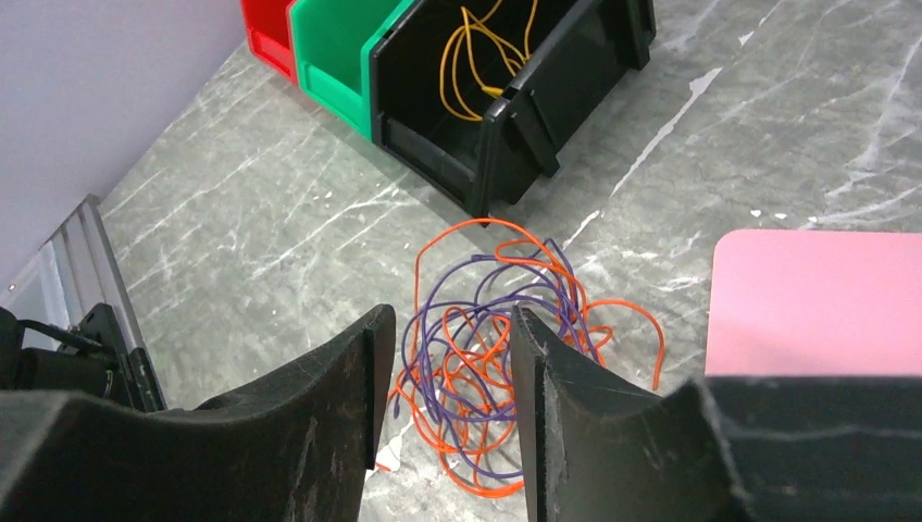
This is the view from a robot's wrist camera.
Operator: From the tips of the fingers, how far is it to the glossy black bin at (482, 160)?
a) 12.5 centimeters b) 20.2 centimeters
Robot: a
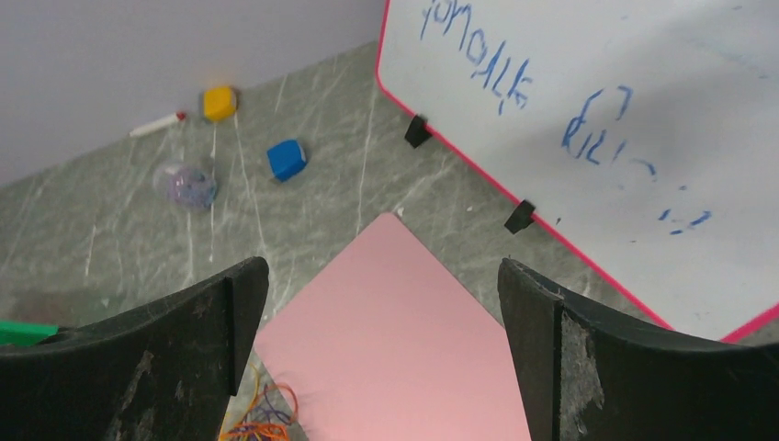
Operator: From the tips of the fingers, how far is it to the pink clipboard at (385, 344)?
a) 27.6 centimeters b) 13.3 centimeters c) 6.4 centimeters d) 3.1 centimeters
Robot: a
